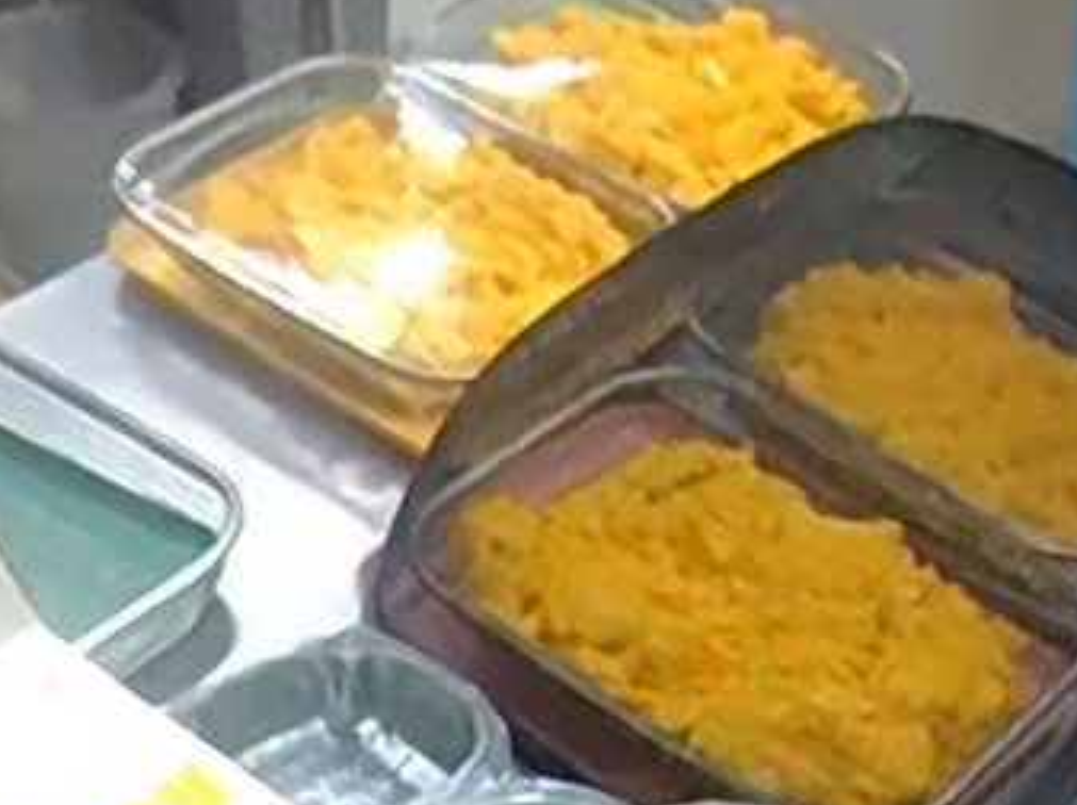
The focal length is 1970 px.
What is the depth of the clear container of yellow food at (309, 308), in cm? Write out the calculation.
Endpoints: (109, 252), (662, 219)
Physical size ≈ 31.4 cm
Apparent size = √((662 − 109)² + (252 − 219)²) = 554 px
Distance from the camera = focal length × physical size / apparent size = 1970 × 31.4 / 554 = 111.7 cm
